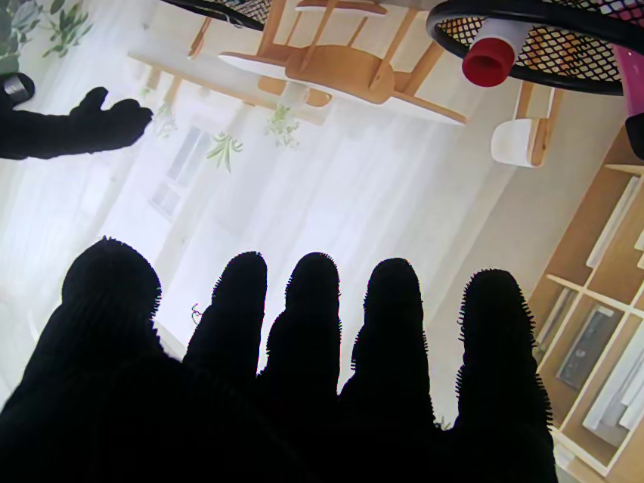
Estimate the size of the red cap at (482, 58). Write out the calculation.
Actual size ~ 1.4 cm
Edges: (468, 52), (508, 71)
Apparent size = sqrt((508 - 468)**2 + (71 - 52)**2) = 44 px
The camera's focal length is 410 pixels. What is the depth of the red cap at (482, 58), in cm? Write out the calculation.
Depth = focal length * actual size / apparent size = 410 * 1.4 / 44 = 13.0 cm
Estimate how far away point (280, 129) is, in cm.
56.0
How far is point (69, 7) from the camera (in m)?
0.94
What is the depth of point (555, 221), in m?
0.38
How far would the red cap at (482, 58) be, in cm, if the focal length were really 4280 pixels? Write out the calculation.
Depth = focal length * actual size / apparent size = 4280 * 1.4 / 44 = 136.2 cm
